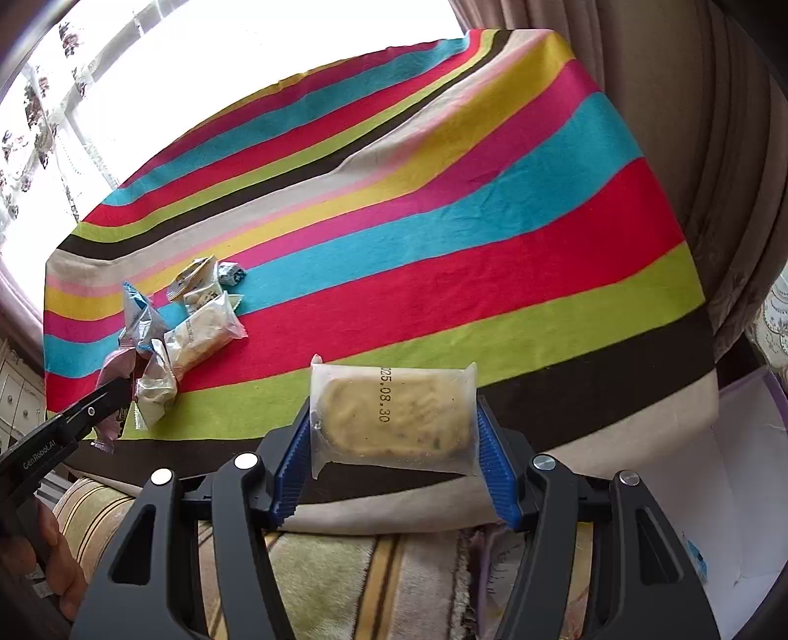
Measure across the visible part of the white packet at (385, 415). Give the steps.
Physical size ≈ 6.1 cm
Edges: (309, 417), (476, 413)
Apparent size = √((476 − 309)² + (417 − 413)²) = 167 px
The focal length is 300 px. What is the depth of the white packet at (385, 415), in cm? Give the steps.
Distance = focal length × physical size ÷ apparent size = 300 × 6.1 ÷ 167 = 11.0 cm
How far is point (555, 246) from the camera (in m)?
0.198
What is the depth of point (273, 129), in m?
0.428
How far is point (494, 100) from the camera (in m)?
0.216
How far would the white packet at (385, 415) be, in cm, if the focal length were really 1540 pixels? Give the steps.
Distance = focal length × physical size ÷ apparent size = 1540 × 6.1 ÷ 167 = 56.3 cm
